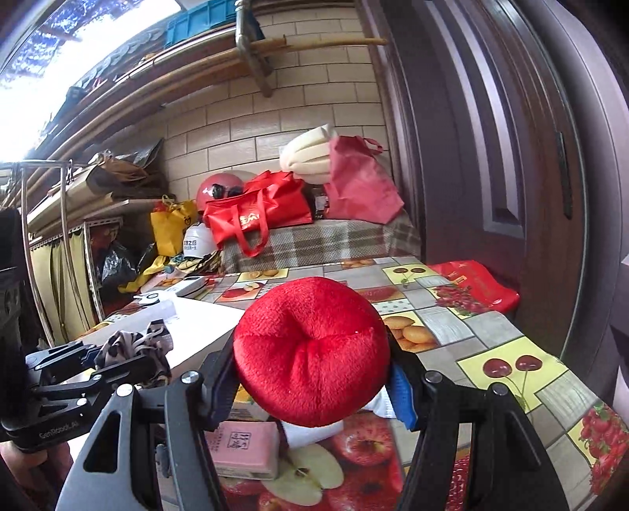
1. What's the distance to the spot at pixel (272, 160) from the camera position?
Roughly 113.2 centimetres from the viewpoint.
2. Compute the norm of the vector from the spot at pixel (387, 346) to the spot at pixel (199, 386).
It's about 7.2 centimetres.
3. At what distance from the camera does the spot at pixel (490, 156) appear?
It's 55.3 centimetres away.
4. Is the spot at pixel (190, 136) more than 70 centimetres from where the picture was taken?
Yes.
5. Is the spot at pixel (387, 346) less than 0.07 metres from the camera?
No.
